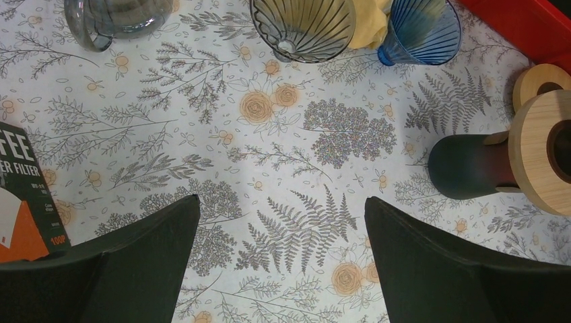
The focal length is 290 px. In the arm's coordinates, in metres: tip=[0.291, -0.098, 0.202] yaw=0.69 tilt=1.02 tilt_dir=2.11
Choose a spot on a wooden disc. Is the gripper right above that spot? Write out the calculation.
Wooden disc: at (546, 110)
Where the gripper would land: (245, 202)
Error right in the picture: about 0.260 m
Error up in the picture: about 0.085 m
Picture right, in the arm's axes = (cos(yaw), sin(yaw)) = (cos(0.69), sin(0.69)) = (0.771, 0.637)
Picture up, in the arm's axes = (-sin(yaw), cos(yaw)) = (-0.637, 0.771)
Move = error right * picture right + error up * picture up = 0.260 * (0.771, 0.637) + 0.085 * (-0.637, 0.771) = (0.146, 0.231) m
Target = tip + move = (0.291, -0.098) + (0.146, 0.231) = (0.437, 0.133) m
Distance to move = sqrt(0.146^2 + 0.231^2) = 0.273 m
Lined up (within 0.02 m)? 0.273 >= 0.02, so no
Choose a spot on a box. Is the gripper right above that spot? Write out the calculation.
Box: at (32, 231)
Where the gripper would land: (245, 202)
Error right in the picture: about -0.184 m
Error up in the picture: about -0.025 m
Picture right, in the arm's axes = (cos(yaw), sin(yaw)) = (cos(0.69), sin(0.69)) = (0.771, 0.637)
Picture up, in the arm's axes = (-sin(yaw), cos(yaw)) = (-0.637, 0.771)
Move = error right * picture right + error up * picture up = -0.184 * (0.771, 0.637) + (-0.025) * (-0.637, 0.771) = (-0.126, -0.136) m
Target = tip + move = (0.291, -0.098) + (-0.126, -0.136) = (0.165, -0.234) m
Distance to move = sqrt((-0.126)^2 + (-0.136)^2) = 0.185 m
Lined up (within 0.02 m)? 0.185 >= 0.02, so no
